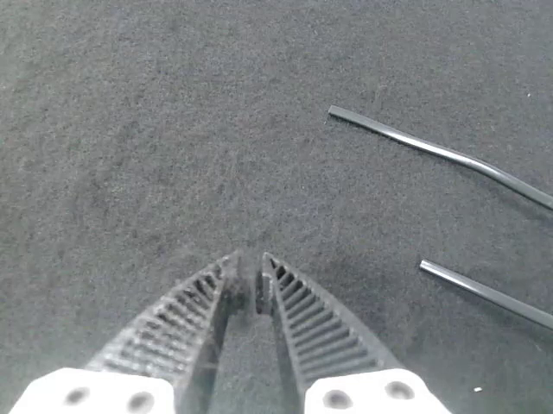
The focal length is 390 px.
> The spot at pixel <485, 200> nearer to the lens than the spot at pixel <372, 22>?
Yes.
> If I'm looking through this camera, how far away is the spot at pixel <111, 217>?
7.1 inches.
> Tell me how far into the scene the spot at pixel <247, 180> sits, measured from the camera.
7.2 inches.
